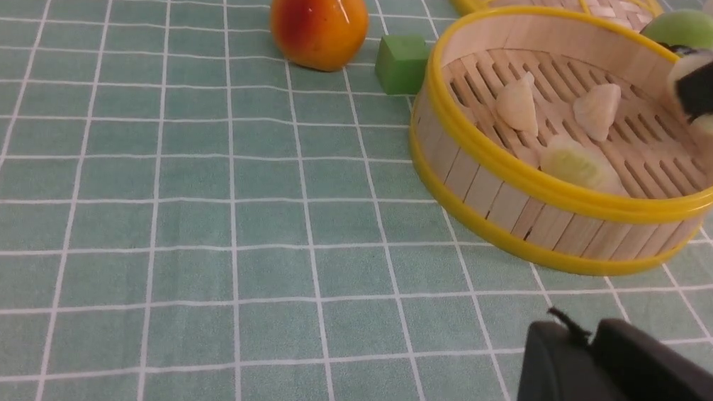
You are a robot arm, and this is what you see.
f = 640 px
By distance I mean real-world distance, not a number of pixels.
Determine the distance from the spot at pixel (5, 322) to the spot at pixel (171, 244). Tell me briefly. It's about 9.7 centimetres.
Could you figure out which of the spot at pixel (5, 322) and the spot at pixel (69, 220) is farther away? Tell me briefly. The more distant is the spot at pixel (69, 220).
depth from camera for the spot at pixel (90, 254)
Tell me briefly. It's about 36.7 centimetres away.
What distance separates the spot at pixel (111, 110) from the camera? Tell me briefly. That's 45.4 centimetres.
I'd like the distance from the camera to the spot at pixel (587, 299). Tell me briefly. Approximately 40.6 centimetres.
